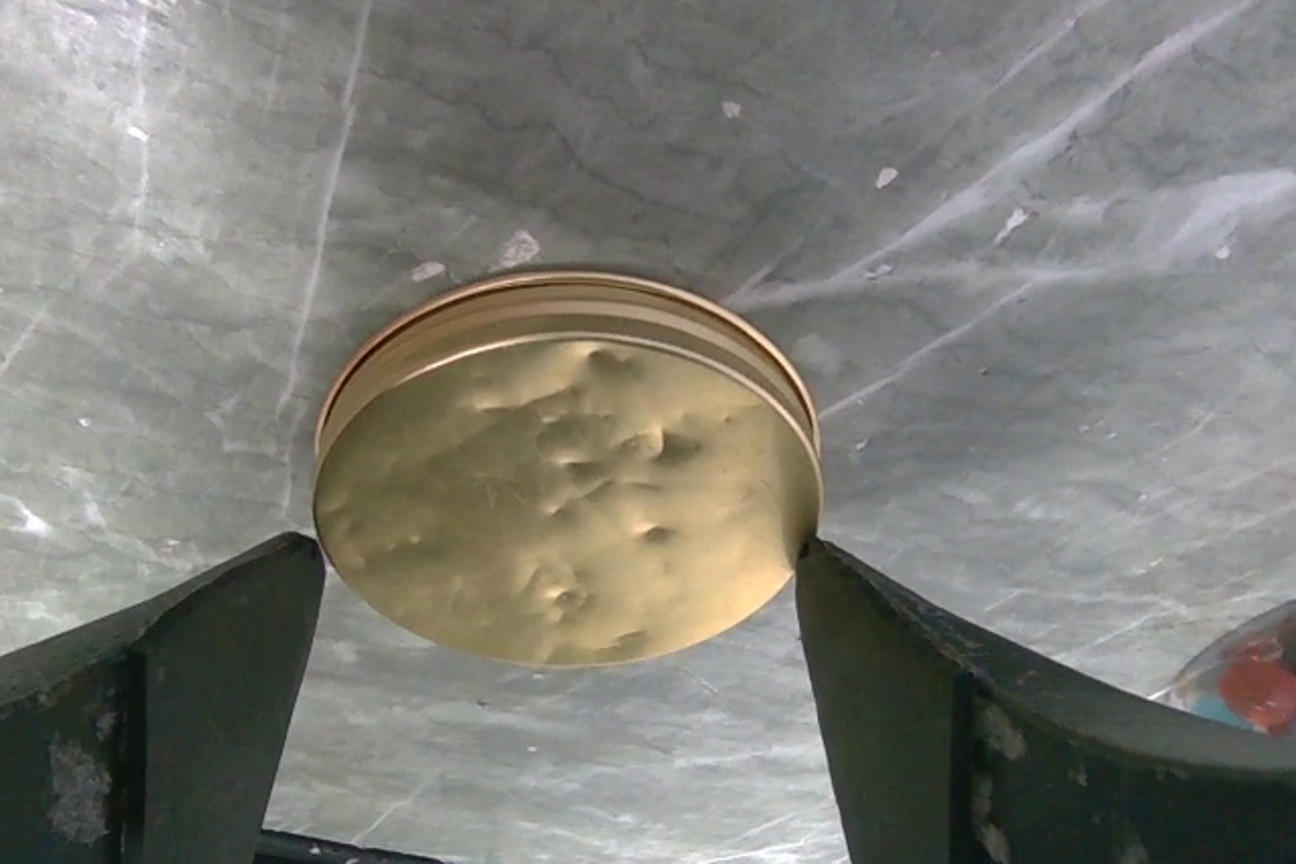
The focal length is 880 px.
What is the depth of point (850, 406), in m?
0.141
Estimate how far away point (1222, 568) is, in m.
0.175
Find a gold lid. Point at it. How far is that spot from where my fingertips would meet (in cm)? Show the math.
Where the fingertips would meet: at (553, 552), depth ≈ 14.9 cm
Gold lid: at (570, 489), depth ≈ 13.6 cm
Forward = object depth − fingertip depth = 13.6 − 14.9 = -1.3 cm
Right of the fingertips ≈ 0.3 cm
Down from the fingertips ≈ -1.1 cm
Straight-line distance = √(forward² + right² + down²) = √((-1.3)² + 0.3² + (-1.1)²) = 1.7 cm
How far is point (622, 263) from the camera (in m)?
0.121
